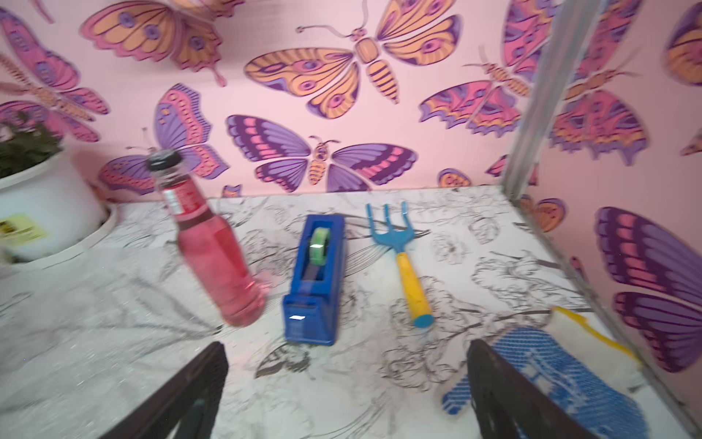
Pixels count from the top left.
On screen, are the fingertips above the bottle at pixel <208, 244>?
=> No.
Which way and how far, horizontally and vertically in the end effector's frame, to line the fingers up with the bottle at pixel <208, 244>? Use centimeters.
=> Shift 13 cm left and 4 cm down.
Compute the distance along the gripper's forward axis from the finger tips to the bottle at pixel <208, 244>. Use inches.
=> 5 in along the approach axis.
